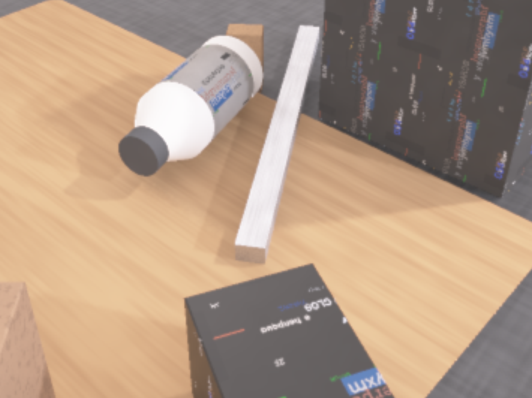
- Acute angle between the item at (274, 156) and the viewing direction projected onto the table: 9°
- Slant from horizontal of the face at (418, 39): 90°
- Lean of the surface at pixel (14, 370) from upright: 0°
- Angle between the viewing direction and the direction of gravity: 50°
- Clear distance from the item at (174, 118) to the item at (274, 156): 1.5 centimeters
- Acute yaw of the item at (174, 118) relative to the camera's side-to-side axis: 64°
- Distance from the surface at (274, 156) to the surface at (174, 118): 7.1 centimeters
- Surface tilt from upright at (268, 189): 89°
